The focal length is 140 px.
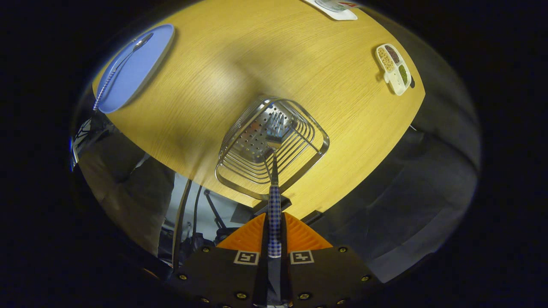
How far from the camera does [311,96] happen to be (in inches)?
7.60

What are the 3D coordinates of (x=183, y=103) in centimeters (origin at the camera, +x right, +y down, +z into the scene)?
(-13.3, -9.2, 15.2)

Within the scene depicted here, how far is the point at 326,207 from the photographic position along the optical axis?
37.7cm

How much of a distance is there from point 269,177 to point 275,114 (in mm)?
133

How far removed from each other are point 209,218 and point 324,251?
142.1 centimetres

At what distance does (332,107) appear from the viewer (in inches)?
8.22

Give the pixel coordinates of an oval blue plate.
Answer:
(143,72)

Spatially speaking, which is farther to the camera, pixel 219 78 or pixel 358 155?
pixel 358 155

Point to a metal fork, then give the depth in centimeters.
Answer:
(274, 201), 13.2 centimeters

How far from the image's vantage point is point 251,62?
0.481 feet

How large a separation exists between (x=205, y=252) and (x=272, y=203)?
8.4 centimetres

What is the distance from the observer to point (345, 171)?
299 mm

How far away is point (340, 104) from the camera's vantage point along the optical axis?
209 mm

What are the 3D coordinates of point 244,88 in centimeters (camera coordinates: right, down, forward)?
(-4.4, -11.2, 16.7)

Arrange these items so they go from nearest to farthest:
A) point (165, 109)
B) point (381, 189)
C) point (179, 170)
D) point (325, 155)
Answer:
1. point (165, 109)
2. point (179, 170)
3. point (325, 155)
4. point (381, 189)

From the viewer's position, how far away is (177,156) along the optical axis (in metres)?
0.190

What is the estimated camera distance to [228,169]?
0.230 metres

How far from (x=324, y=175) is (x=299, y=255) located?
0.796 feet

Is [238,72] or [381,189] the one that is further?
[381,189]

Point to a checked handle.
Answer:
(105, 87)
